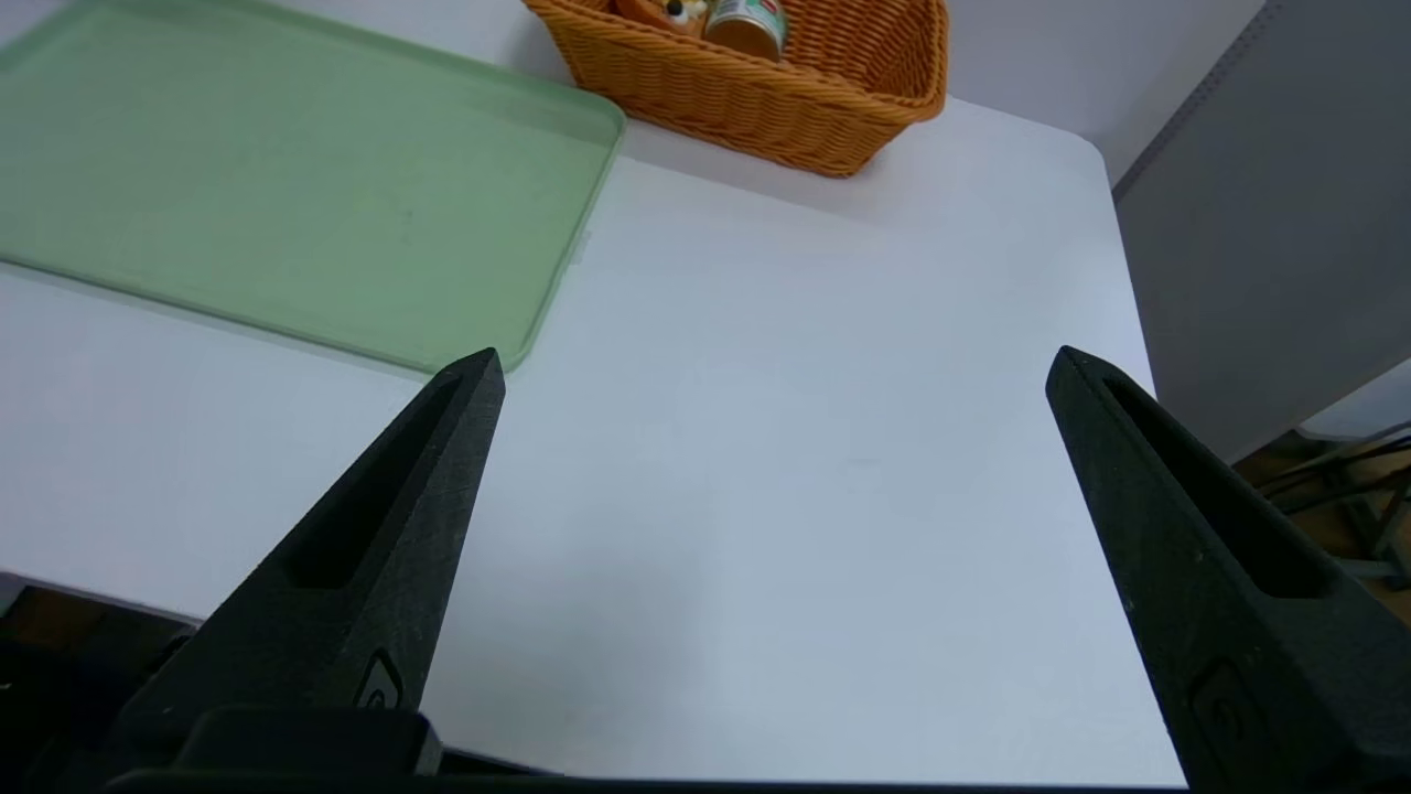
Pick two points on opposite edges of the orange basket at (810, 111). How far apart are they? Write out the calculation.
True size: about 25.6 cm
Opposite edges: (583, 88), (945, 88)
Size in the image = 945 - 583 = 362 px
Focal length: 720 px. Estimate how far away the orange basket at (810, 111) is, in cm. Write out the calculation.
Distance = focal length * true size / size in the image = 720 * 25.6 / 362 = 50.9 cm
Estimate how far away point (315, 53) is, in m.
0.508
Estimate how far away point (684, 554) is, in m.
0.355
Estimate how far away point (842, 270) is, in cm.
49.1
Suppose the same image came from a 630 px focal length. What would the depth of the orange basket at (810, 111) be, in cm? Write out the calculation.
Distance = focal length * true size / size in the image = 630 * 25.6 / 362 = 44.6 cm
